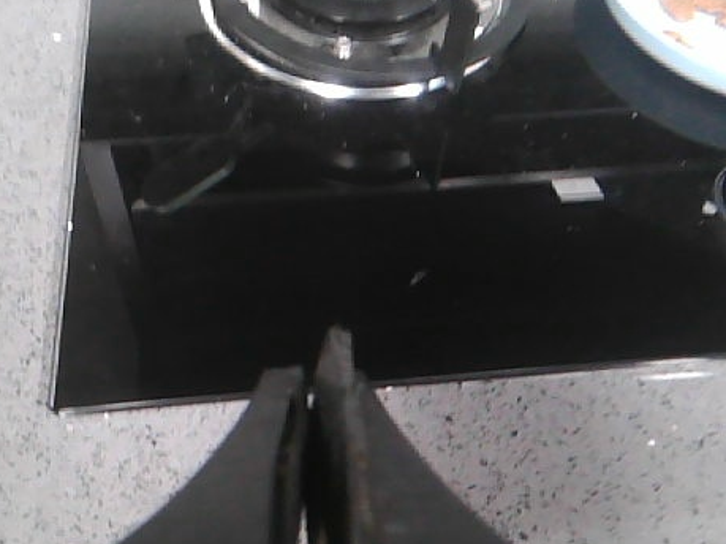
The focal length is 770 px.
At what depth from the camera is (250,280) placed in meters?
0.32

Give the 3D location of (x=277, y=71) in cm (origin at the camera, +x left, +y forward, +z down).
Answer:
(4.3, 38.3, -10.0)

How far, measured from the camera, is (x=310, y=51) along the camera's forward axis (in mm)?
379

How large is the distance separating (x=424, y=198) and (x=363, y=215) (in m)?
0.03

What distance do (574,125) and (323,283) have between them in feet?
0.51

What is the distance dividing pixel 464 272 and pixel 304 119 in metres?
0.11

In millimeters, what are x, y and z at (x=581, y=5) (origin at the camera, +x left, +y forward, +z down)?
(-121, 438, -149)

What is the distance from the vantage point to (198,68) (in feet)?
1.28

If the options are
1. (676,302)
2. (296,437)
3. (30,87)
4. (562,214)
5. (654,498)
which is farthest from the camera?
(30,87)

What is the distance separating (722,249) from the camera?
1.138 feet

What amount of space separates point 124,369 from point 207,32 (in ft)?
0.65

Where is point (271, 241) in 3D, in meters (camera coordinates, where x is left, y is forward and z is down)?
(0.040, 0.332, -0.013)

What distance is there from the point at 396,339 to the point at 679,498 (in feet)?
0.38

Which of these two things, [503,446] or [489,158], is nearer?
[503,446]

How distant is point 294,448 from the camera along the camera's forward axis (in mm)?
106

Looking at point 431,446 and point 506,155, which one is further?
point 506,155

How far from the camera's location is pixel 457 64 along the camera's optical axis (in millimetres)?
375

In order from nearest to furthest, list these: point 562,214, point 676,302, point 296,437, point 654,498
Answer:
point 296,437, point 654,498, point 676,302, point 562,214

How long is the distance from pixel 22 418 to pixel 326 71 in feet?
0.68

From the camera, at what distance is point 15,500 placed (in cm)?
26.7

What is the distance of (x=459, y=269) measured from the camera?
331 mm

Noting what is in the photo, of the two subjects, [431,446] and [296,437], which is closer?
[296,437]

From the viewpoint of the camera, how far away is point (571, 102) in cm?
39.3
